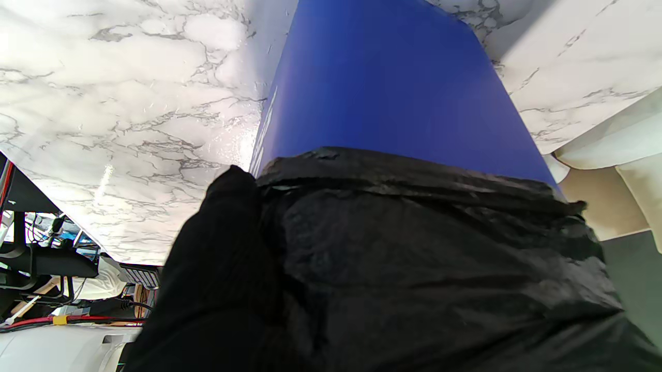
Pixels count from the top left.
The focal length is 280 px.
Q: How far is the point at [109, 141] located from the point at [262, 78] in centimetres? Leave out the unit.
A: 23.3
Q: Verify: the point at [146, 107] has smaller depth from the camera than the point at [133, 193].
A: yes
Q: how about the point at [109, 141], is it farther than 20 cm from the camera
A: yes
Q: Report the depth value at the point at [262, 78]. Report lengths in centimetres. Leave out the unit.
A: 27.5
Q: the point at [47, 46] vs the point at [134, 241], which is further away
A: point at [134, 241]
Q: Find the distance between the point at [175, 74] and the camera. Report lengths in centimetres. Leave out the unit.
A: 27.1
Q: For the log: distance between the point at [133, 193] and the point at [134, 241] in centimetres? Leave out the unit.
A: 28.1
